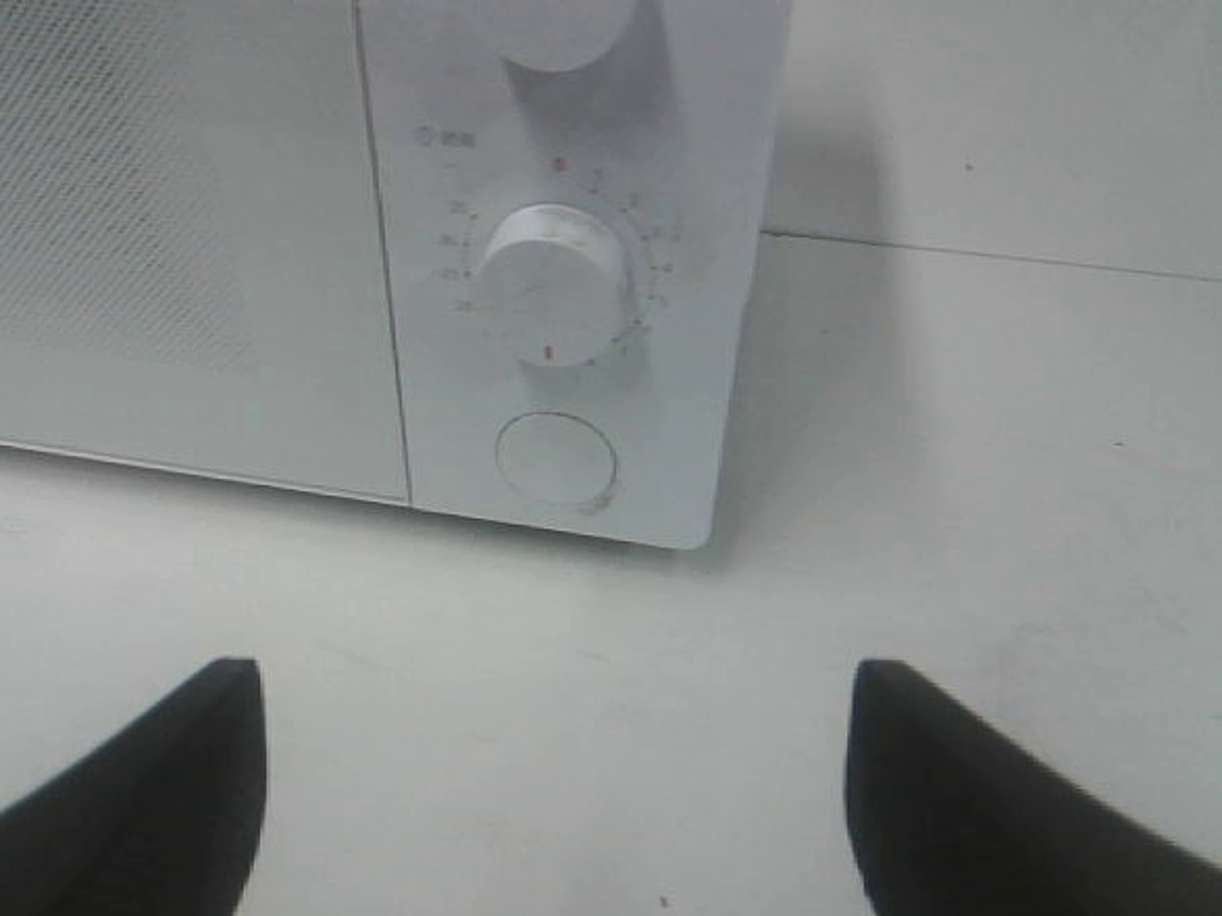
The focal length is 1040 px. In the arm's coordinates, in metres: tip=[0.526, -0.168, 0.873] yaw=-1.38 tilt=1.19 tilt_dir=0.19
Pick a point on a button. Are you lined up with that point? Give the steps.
Button: pixel (554, 456)
Where the gripper would land if it went straight down: below the image
Gap right in the image ≈ 0.002 m
Gap up in the image ≈ 0.156 m
Image right, in the arm's axes = (cos(yaw), sin(yaw)) = (cos(-1.38), sin(-1.38)) = (0.190, -0.982)
Image up, in the arm's axes = (-sin(yaw), cos(yaw)) = (0.982, 0.190)
Move = gap right × image right + gap up × image up = 0.002 × (0.190, -0.982) + 0.156 × (0.982, 0.190) = (0.154, 0.028) m
Goal = tip + move = (0.526, -0.168) + (0.154, 0.028) = (0.680, -0.140) m
Distance to move = √(0.154² + 0.028²) = 0.157 m
Lined up (within 0.02 m)? 0.157 ≥ 0.02, so no
